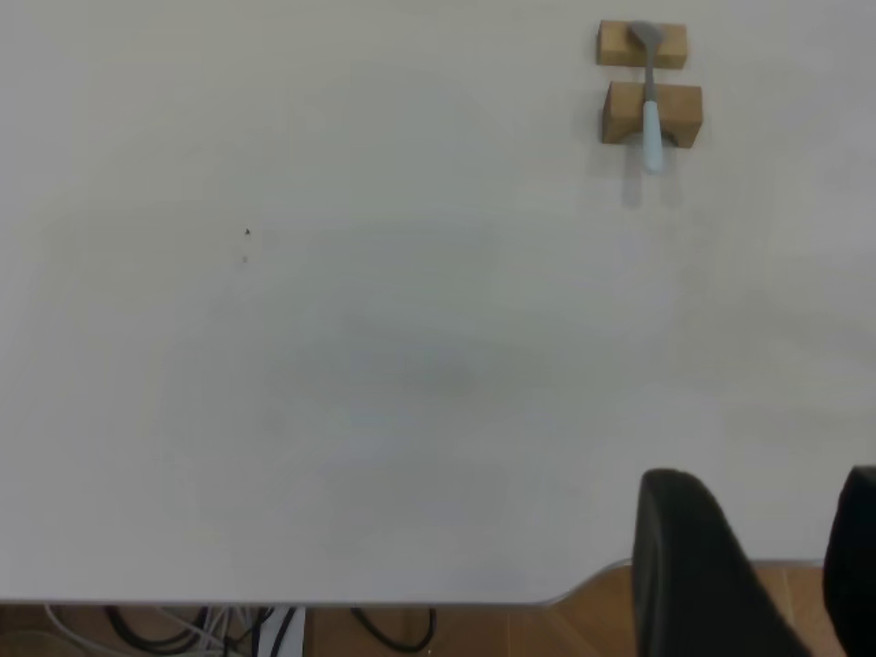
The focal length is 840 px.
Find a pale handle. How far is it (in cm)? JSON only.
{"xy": [652, 140], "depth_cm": 54.4}
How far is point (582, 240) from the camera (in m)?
0.543
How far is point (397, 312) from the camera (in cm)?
52.1
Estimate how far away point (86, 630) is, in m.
1.256
